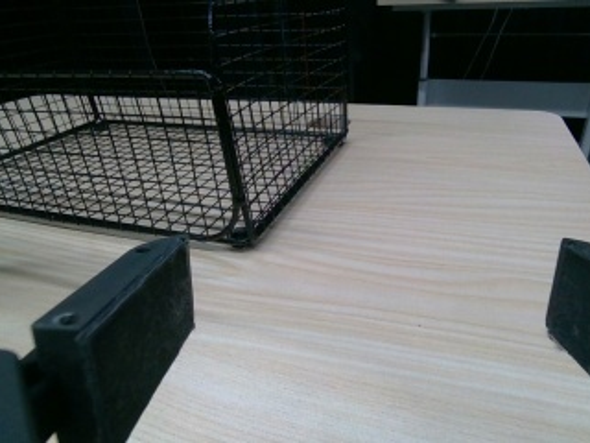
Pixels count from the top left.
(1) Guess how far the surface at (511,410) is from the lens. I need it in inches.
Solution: Its depth is about 5.7 in.
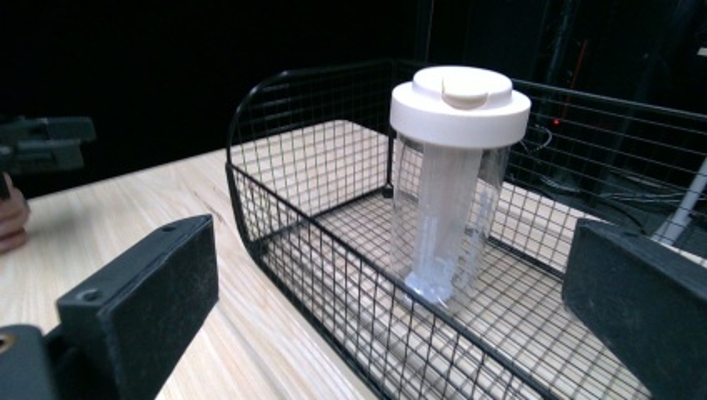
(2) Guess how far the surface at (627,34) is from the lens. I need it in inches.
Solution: Its depth is about 50.7 in.
